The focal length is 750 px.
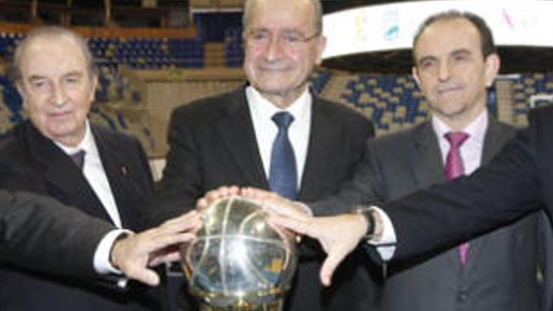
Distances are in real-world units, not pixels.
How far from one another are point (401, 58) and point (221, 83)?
6.84 m

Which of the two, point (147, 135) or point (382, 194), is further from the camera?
point (147, 135)

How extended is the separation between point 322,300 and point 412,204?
16.5 inches

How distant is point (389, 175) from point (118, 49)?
16.6m

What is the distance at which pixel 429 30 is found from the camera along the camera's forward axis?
7.42 ft

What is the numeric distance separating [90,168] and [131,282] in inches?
14.8

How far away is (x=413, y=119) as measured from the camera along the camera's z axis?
51.1 feet

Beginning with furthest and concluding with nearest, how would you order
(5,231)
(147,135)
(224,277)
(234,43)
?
(234,43)
(147,135)
(5,231)
(224,277)

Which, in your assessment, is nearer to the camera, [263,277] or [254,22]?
[263,277]

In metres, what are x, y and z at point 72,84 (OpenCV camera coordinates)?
(-0.61, -0.21, 2.20)

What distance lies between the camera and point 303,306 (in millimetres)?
2171

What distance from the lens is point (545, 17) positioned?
7.55m

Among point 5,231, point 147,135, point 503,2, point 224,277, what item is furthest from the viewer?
point 147,135

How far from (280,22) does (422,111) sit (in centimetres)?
1387

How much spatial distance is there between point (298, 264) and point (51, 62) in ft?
3.07

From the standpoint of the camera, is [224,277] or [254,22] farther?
[254,22]

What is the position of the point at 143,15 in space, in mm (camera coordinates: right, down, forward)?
(-3473, -3658, 19380)

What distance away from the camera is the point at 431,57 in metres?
2.25

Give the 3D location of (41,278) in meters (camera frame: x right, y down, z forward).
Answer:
(-0.68, 0.36, 2.14)

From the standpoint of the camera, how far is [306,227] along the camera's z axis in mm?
1764

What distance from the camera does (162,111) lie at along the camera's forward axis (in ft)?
51.1

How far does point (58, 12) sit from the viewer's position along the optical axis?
725 inches

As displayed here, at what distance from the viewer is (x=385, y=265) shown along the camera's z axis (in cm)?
216
